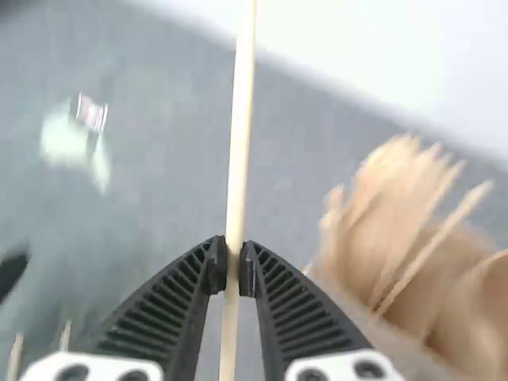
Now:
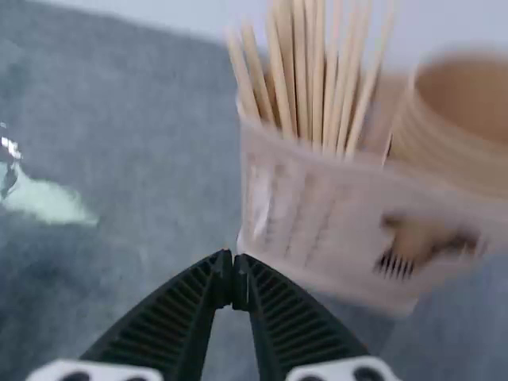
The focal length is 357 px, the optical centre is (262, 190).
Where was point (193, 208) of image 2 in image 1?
hidden
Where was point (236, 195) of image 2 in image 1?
hidden
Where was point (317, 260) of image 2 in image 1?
hidden
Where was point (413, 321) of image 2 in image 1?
out of view
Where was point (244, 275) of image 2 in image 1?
on the gripper
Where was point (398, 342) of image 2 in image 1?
out of view
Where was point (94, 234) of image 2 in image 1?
hidden
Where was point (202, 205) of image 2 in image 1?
hidden
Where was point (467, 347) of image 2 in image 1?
out of view
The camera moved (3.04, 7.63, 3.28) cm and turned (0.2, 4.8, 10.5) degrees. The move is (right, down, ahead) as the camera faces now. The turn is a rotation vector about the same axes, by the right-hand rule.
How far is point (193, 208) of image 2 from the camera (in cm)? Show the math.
Same point in image 1: hidden, so can't triangulate
Depth by eye ≈ 30.9 cm
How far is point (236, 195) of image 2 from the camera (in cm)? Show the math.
Same point in image 1: hidden, so can't triangulate
Depth by eye ≈ 31.9 cm
